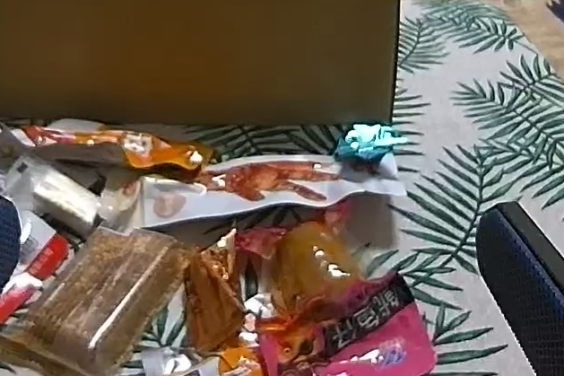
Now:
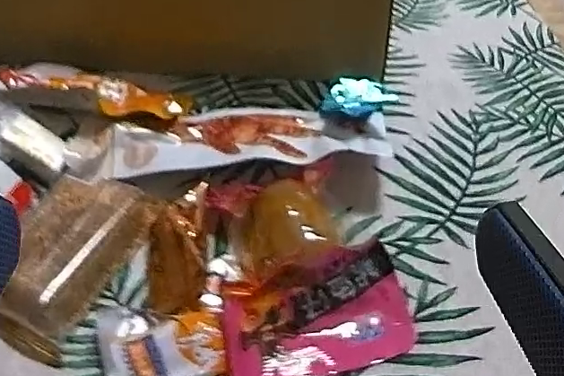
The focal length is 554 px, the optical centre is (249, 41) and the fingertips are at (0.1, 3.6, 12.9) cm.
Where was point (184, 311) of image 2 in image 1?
[224, 348]
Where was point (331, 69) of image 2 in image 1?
[341, 113]
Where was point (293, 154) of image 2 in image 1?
[313, 198]
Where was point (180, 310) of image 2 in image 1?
[220, 347]
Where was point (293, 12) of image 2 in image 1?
[304, 62]
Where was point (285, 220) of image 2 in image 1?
[312, 260]
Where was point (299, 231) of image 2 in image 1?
[325, 269]
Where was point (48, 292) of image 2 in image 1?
[95, 337]
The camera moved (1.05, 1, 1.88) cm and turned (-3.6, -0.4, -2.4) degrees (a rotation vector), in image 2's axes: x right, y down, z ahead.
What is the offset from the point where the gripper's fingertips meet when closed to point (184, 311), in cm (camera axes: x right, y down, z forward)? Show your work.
In image 1: (224, 348)
Lens distortion: large, but it has little effect on this depth
Without the rotation = (224, 348) rotated by (3.6, 0.4, 2.4) degrees = (217, 303)
Shift in x = 217 - 184 = 33 px
Pixels from centre = 217 - 249 = -32 px
Depth = (focal length · move right - pixels from centre · move ahead) / shift = (554 · 1.05 - (-32) · 1.88) / 33 = (581.7 - (-60.16)) / 33 = 641.86 / 33 = 19.5 cm
Right of the camera ≈ -2.5 cm
Down from the camera ≈ 10.5 cm
Offset = (right, down, depth) - fingertips = (-2.5, 10.5, 19.5) - (0.1, 3.6, 12.9) = (-2.6, 6.9, 6.6) cm
Would closing now pinch that exact spot? no
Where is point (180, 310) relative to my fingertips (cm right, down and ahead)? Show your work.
In image 1: (220, 347)
Lens distortion: large, but it has little effect on this depth
Without the rotation = (220, 347) rotated by (3.6, 0.4, 2.4) degrees = (213, 302)
Shift in x = 213 - 180 = 33 px
Pixels from centre = 213 - 249 = -36 px
Depth = (focal length · move right - pixels from centre · move ahead) / shift = (554 · 1.05 - (-36) · 1.88) / 33 = (581.7 - (-67.68)) / 33 = 649.38 / 33 = 19.7 cm
Right of the camera ≈ -2.7 cm
Down from the camera ≈ 10.5 cm
Offset = (right, down, depth) - fingertips = (-2.7, 10.5, 19.7) - (0.1, 3.6, 12.9) = (-2.8, 6.9, 6.8) cm
Would closing now pinch that exact spot? no
